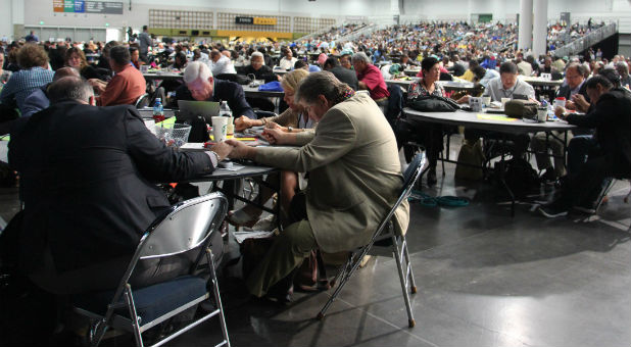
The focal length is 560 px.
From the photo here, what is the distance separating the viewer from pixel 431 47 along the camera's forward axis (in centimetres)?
2777

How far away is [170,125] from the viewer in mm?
2975

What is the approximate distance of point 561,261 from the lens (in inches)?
137

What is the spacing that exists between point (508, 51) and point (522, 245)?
22.0m

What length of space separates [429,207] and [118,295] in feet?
10.6

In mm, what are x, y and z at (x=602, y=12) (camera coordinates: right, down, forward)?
(14382, -8047, 27828)

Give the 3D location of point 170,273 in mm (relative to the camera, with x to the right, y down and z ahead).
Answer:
(-528, 361, 2018)

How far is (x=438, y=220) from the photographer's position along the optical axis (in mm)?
4270

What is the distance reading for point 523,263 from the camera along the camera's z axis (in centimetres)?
343

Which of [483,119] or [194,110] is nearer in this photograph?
[194,110]

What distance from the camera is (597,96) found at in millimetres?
4332

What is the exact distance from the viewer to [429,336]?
2.52m

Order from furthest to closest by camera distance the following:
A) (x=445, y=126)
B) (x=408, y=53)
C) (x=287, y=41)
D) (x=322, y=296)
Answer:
(x=287, y=41) > (x=408, y=53) > (x=445, y=126) > (x=322, y=296)

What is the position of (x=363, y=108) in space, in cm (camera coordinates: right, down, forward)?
(22, -30, 257)

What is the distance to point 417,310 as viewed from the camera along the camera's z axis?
9.09 feet

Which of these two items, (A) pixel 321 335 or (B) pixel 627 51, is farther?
(B) pixel 627 51

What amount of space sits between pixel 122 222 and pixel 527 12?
19.8m

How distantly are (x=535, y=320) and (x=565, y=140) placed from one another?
2824 millimetres

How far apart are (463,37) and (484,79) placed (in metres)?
22.7

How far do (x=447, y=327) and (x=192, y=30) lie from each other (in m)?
31.6

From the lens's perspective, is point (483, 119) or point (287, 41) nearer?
point (483, 119)

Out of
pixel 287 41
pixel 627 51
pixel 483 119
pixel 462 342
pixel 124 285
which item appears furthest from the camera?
pixel 287 41

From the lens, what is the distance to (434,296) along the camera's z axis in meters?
2.94
